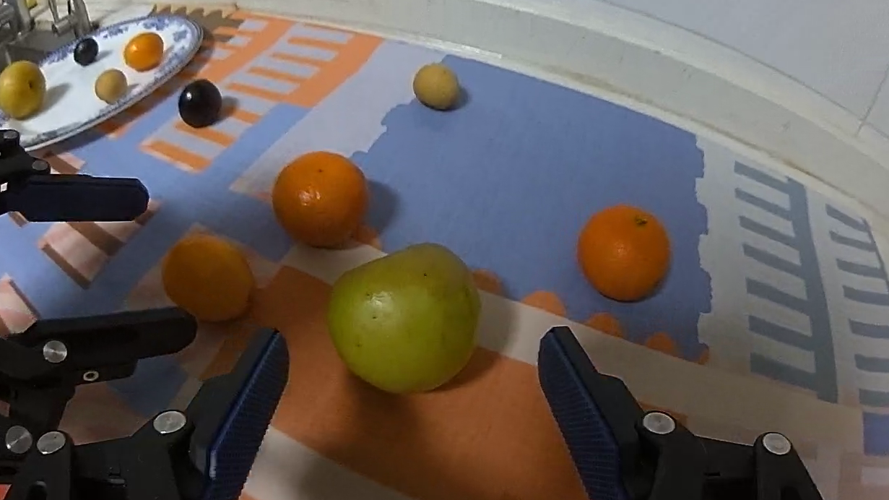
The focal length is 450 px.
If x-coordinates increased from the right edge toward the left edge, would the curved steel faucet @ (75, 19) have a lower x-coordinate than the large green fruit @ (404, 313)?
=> No.
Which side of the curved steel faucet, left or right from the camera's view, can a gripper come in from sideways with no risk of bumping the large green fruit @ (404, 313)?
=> Left.
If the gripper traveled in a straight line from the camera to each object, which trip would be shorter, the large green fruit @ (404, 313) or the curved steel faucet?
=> The large green fruit.
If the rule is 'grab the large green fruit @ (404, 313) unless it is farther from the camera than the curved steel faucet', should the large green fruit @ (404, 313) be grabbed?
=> Yes.
